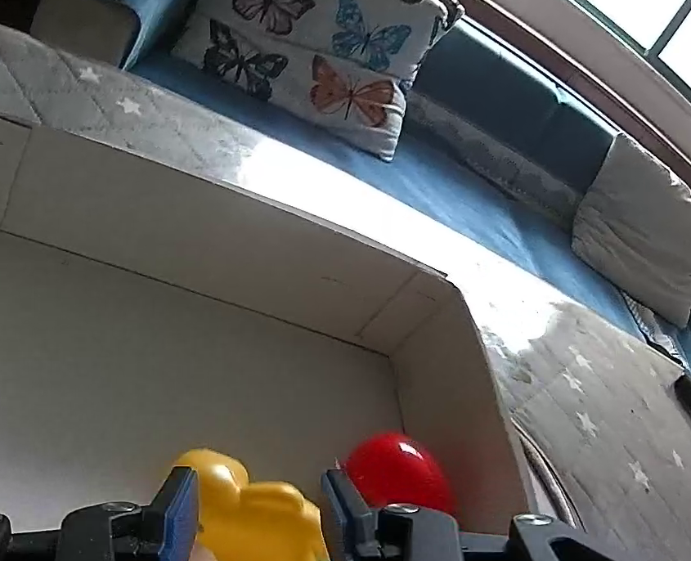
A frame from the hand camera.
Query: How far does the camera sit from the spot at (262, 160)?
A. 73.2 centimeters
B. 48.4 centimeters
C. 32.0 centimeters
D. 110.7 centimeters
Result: B. 48.4 centimeters
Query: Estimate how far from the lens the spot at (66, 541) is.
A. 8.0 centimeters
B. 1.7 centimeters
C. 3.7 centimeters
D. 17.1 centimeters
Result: A. 8.0 centimeters
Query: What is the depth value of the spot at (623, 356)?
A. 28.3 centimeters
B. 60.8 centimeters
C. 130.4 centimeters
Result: B. 60.8 centimeters
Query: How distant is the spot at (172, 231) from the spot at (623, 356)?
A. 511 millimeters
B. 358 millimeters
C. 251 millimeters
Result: A. 511 millimeters
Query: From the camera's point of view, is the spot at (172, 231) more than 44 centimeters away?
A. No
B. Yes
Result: A. No
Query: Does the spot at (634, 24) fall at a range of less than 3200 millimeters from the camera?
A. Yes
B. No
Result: A. Yes
